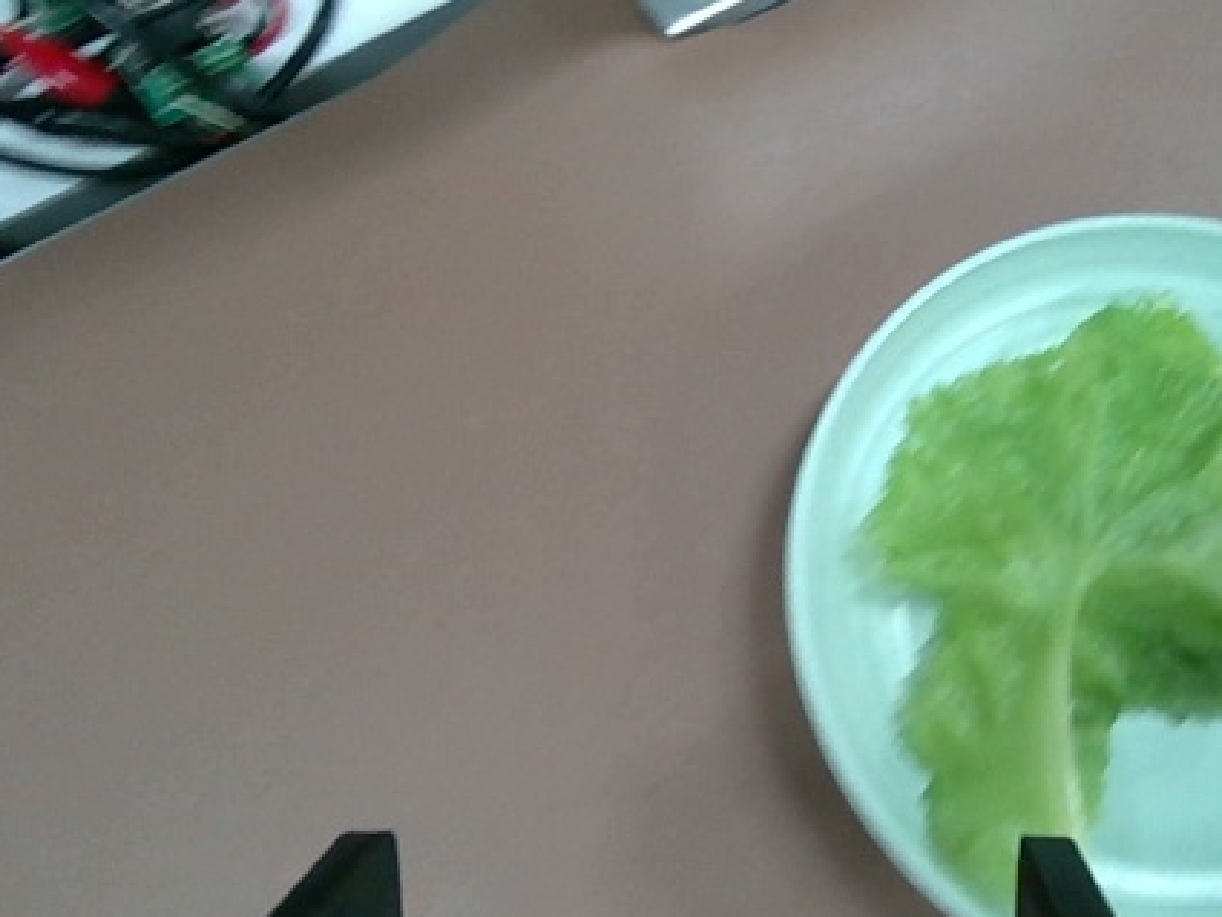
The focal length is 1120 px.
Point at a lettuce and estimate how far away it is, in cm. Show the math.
Pixel: (1134, 521)
Opposite edges: (964, 378), (1206, 718)
Size in the image = sqrt((1206 - 964)^2 + (718 - 378)^2) = 417 px
True size ≈ 10.5 cm
Depth = focal length * true size / size in the image = 1120 * 10.5 / 417 = 28.2 cm
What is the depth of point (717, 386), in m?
0.307
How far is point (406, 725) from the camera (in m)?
0.278
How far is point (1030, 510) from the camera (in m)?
0.281
